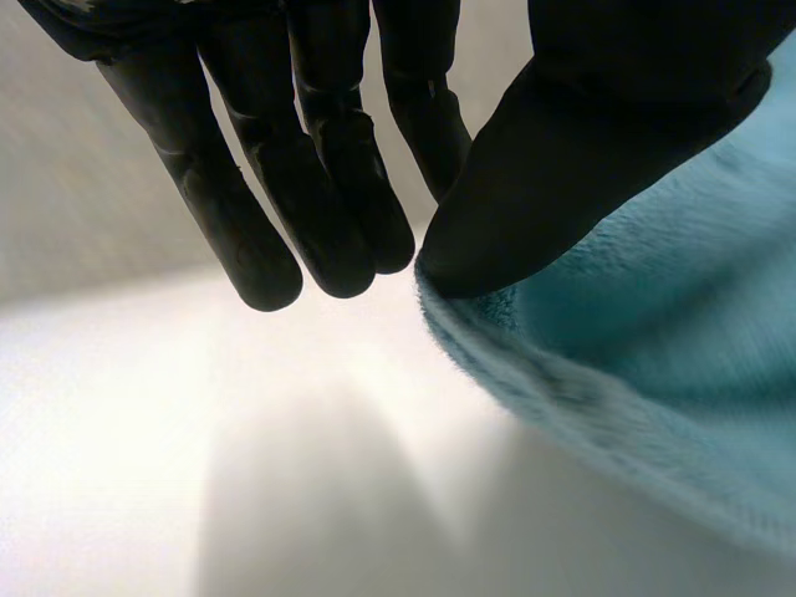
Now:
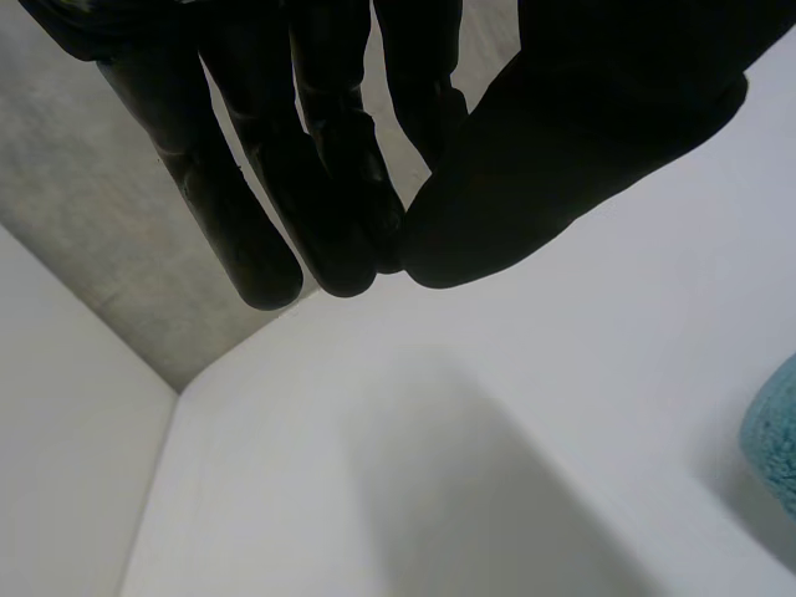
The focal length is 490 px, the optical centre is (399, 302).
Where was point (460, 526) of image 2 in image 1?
out of view
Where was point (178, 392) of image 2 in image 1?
out of view
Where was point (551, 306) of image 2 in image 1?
[178, 370]
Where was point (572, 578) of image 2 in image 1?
out of view
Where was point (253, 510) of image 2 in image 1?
out of view
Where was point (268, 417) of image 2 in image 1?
out of view
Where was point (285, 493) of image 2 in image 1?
out of view
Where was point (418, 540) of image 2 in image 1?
out of view
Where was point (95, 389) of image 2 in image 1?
out of view
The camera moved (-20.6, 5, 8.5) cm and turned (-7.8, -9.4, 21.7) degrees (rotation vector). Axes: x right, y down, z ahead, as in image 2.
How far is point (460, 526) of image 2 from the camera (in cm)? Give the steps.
Match in image 1: out of view, so can't triangulate
Depth ≈ 25.0 cm
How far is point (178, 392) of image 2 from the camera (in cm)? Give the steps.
Match in image 1: out of view, so can't triangulate
Depth ≈ 62.0 cm
